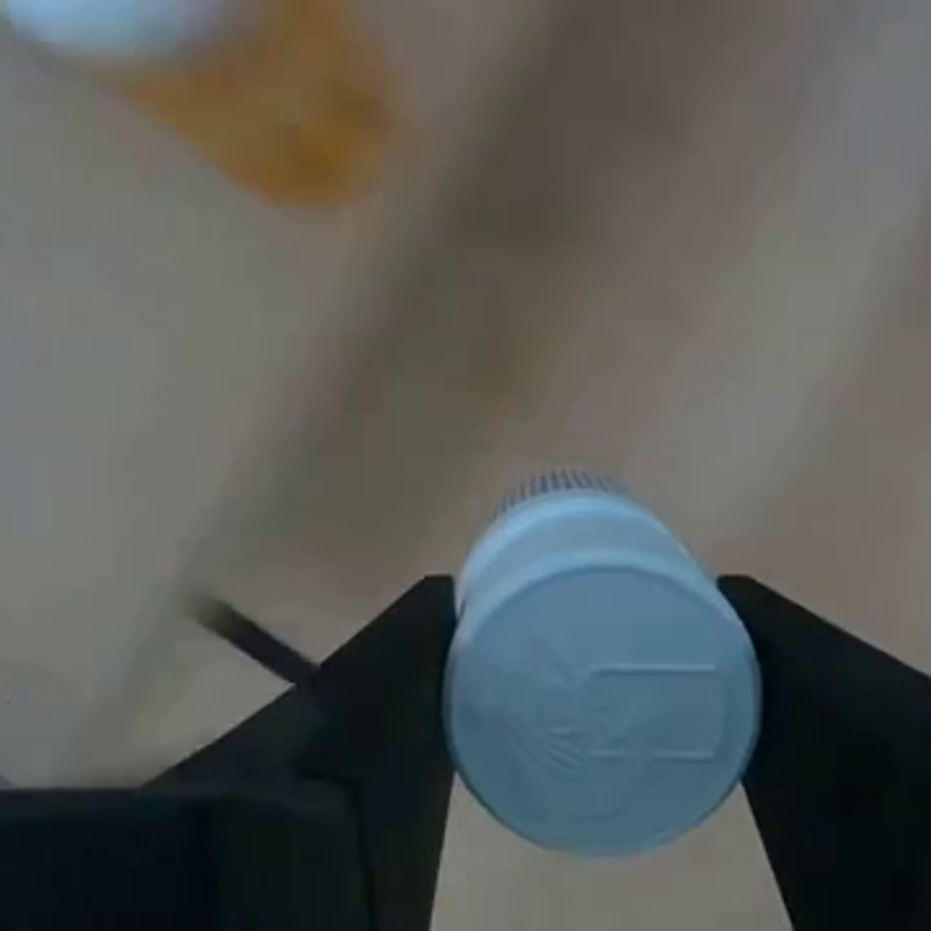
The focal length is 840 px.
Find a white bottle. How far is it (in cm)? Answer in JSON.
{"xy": [583, 678], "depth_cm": 8.3}
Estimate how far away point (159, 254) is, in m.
0.33
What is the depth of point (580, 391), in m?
0.29
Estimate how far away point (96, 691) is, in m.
0.32
